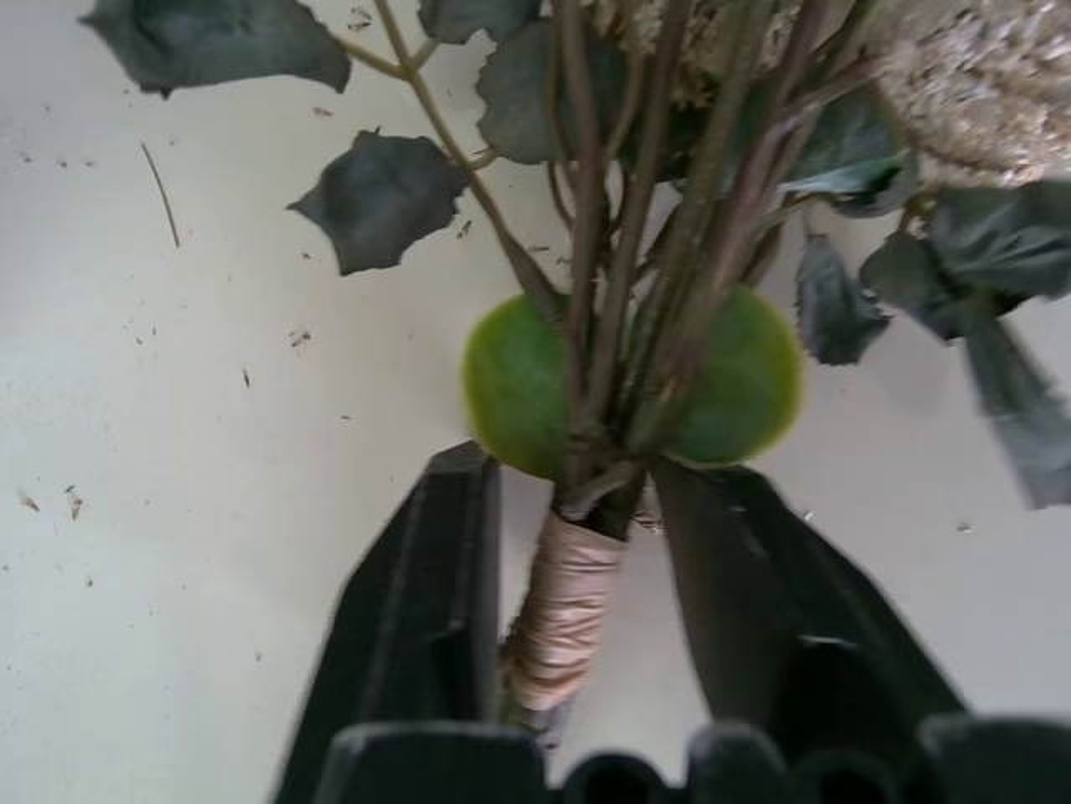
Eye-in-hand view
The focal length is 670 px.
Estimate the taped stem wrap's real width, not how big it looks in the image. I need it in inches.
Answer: 0.5
